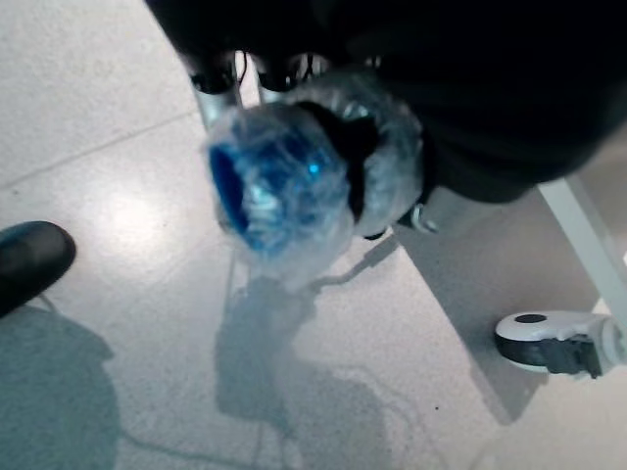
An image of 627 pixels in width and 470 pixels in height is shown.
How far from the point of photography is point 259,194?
0.076m

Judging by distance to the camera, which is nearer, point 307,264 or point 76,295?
point 307,264

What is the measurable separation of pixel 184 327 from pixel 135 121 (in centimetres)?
29.3

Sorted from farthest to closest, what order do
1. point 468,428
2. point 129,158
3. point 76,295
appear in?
point 468,428
point 129,158
point 76,295

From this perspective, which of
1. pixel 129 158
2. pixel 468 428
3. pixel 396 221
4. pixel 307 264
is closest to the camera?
pixel 307 264

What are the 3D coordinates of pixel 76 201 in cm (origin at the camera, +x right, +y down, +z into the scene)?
(-30.7, -6.4, 38.7)

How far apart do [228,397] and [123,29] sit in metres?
0.542

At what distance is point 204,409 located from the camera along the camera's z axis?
0.370 m

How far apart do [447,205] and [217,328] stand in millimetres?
367

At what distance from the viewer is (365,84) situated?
0.085 metres

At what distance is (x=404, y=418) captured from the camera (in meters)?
0.446

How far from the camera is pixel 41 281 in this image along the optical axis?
35.1 centimetres

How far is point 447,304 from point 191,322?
0.401 metres

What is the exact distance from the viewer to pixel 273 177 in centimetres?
7.4

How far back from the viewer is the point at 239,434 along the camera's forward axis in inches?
14.76

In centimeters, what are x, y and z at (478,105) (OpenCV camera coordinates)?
(3.2, -2.9, 6.1)

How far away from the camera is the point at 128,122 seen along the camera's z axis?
1.393 feet

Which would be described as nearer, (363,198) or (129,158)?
(363,198)

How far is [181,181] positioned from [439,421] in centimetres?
51.8

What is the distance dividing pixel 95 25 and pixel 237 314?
1.518 feet

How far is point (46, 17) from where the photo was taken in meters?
0.418

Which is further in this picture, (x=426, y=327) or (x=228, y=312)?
(x=426, y=327)

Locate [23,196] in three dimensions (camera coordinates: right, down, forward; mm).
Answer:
(-362, -67, 371)
